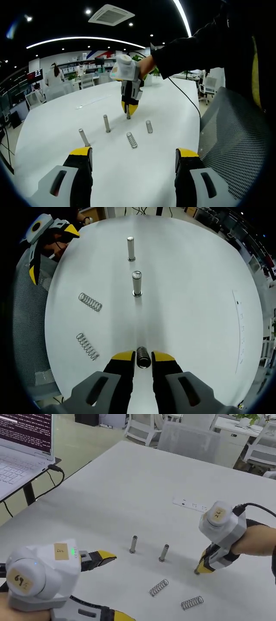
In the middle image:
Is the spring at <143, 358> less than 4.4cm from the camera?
no
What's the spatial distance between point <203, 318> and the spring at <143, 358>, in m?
around 0.144m
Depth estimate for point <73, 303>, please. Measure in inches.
around 6.0in
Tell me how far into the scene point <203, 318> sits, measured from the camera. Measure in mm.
around 156mm
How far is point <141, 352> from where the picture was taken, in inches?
around 4.7in
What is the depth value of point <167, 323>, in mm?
around 152mm
